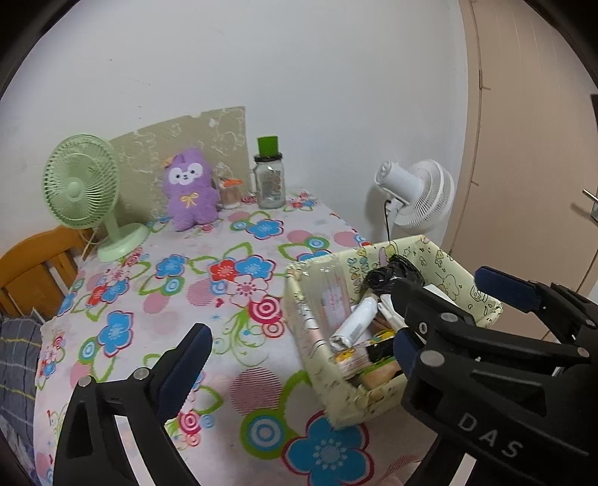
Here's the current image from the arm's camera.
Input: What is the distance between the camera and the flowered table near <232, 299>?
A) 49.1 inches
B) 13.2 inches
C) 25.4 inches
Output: B)
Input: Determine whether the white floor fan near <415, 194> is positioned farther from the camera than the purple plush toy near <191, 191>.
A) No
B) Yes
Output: B)
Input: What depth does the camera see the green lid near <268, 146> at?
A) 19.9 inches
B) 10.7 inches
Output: A)
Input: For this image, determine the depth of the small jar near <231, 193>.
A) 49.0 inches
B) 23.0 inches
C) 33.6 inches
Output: B)
